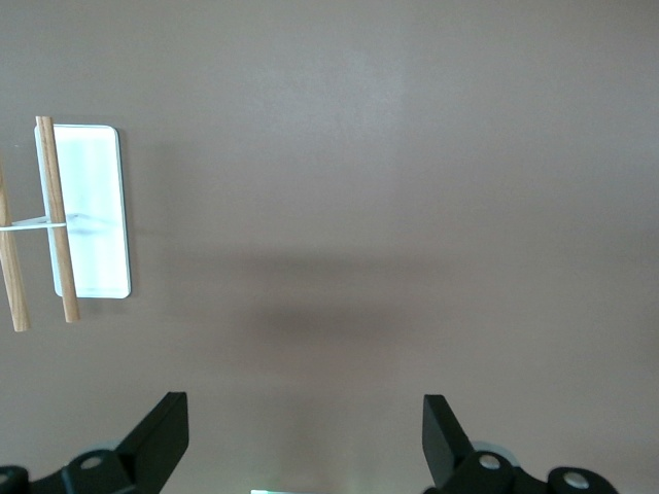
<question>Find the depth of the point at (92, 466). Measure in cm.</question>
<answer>roughly 10.1 centimeters</answer>
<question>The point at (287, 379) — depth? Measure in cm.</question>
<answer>roughly 60.5 centimeters</answer>
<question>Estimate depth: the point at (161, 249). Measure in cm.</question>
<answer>roughly 56.4 centimeters</answer>
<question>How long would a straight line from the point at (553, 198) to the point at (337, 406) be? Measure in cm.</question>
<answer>roughly 43.6 centimeters</answer>
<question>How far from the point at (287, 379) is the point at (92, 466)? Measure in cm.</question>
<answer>roughly 52.3 centimeters</answer>
